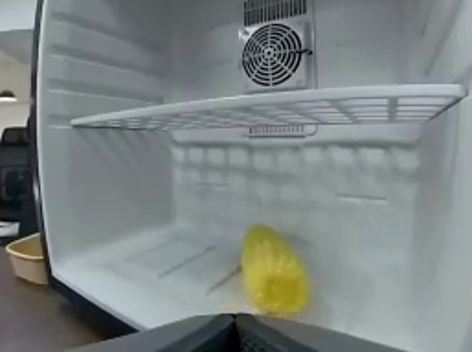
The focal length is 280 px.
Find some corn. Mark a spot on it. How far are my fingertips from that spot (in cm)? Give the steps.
Where the fingertips would meet: at (218, 300), depth ≈ 10.7 cm
Corn: at (278, 272), depth ≈ 19.0 cm
Ahead = object depth - fingertip depth = 19.0 - 10.7 = 8.3 cm
Right of the fingertips ≈ 3.7 cm
Down from the fingertips ≈ 2.0 cm
Straight-line distance = √(ahead² + right² + down²) = √(8.3² + 3.7² + 2.0²) = 9.3 cm
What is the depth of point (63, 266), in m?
0.290
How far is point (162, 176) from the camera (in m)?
0.427
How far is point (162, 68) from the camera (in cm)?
41.3
